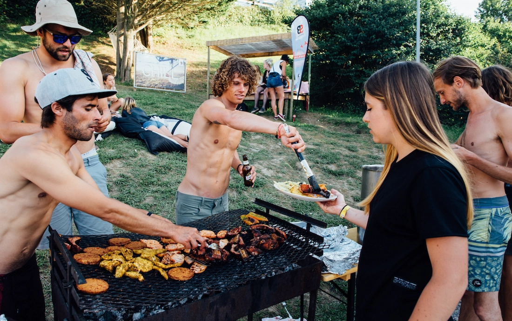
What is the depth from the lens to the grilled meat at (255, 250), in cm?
264.3
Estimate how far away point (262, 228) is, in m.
3.002
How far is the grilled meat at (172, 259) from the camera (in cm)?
249.0
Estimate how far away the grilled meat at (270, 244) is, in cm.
271.1
